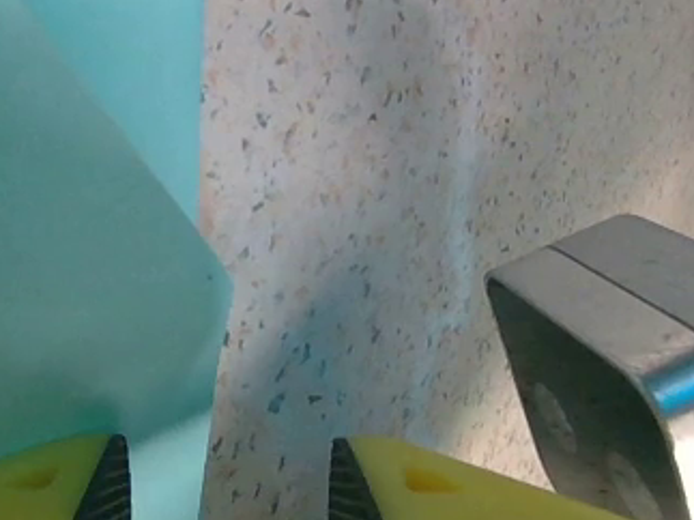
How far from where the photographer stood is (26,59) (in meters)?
0.073

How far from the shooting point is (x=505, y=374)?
237mm

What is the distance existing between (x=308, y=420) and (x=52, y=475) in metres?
0.071

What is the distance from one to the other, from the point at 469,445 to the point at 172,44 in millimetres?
157

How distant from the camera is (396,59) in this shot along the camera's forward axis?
0.476 ft

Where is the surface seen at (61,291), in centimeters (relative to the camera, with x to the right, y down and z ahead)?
(-2.9, 0.3, 8.4)

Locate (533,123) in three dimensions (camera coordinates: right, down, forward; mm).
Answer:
(46, -34, 216)

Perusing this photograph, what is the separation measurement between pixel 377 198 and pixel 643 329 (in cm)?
6.0

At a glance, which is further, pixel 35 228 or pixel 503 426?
pixel 503 426

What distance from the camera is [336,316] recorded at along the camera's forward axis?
0.147m

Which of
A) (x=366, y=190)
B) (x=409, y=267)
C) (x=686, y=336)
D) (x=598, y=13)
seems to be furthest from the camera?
(x=598, y=13)

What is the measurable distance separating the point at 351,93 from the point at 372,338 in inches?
1.92

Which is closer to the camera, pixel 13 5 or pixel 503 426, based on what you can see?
pixel 13 5

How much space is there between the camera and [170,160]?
0.319 ft

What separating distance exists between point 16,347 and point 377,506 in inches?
1.47

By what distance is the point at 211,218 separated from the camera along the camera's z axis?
0.110 meters

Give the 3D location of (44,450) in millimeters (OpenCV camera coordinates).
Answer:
(-30, 19, 82)

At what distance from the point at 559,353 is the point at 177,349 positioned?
0.048 meters

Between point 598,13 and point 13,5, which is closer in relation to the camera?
point 13,5

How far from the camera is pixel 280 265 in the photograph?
127 mm

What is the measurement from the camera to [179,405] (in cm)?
10.8

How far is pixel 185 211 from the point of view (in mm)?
102

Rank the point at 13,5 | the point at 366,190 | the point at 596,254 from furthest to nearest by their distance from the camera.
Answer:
the point at 366,190 → the point at 596,254 → the point at 13,5
